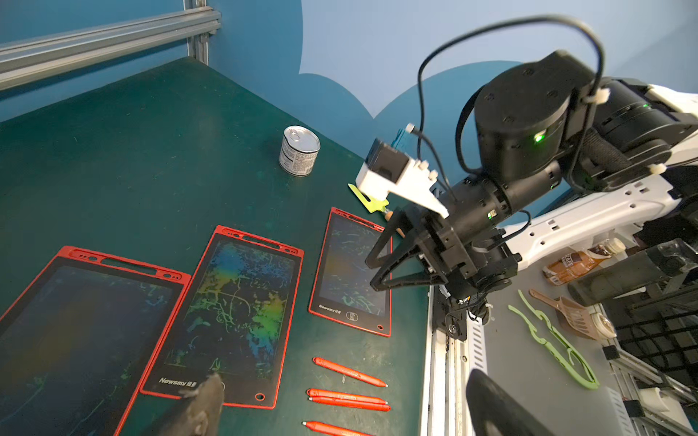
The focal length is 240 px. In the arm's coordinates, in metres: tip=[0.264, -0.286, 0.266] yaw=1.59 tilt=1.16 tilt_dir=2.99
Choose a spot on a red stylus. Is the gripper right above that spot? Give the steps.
Red stylus: pixel (321, 362)
Where the gripper would land: (267, 418)
Gap right in the picture ≈ 0.061 m
Gap up in the picture ≈ 0.061 m
Picture right, in the arm's axes = (cos(yaw), sin(yaw)) = (cos(1.59), sin(1.59)) = (-0.019, 1.000)
Picture up, in the arm's axes = (-sin(yaw), cos(yaw)) = (-1.000, -0.019)
Move = gap right × picture right + gap up × picture up = 0.061 × (-0.019, 1.000) + 0.061 × (-1.000, -0.019) = (-0.062, 0.060) m
Target = tip + move = (0.264, -0.286) + (-0.062, 0.060) = (0.202, -0.226) m
Length of the move = √((-0.062)² + 0.060²) = 0.086 m
Lined up (within 0.02 m)? 0.086 ≥ 0.02, so no
